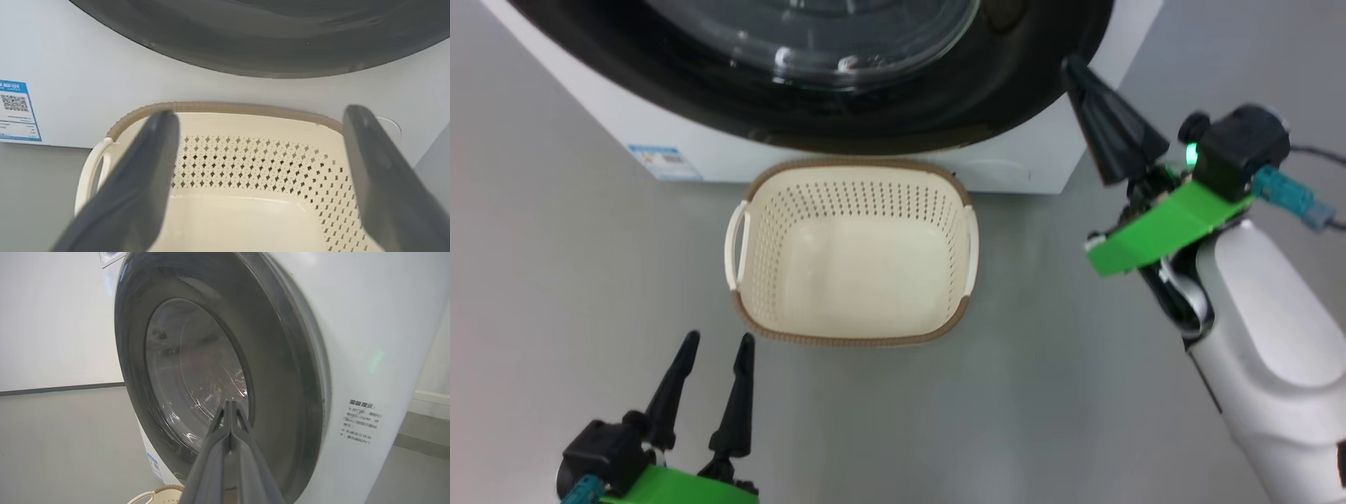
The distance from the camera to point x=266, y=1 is 0.340 metres.
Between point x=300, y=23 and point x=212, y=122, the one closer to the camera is point x=300, y=23.
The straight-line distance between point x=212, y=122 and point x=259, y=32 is 0.156 metres.
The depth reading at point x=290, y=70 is 0.380 metres.
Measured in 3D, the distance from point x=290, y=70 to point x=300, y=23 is 0.051 metres.
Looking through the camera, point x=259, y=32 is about 0.353 metres away.
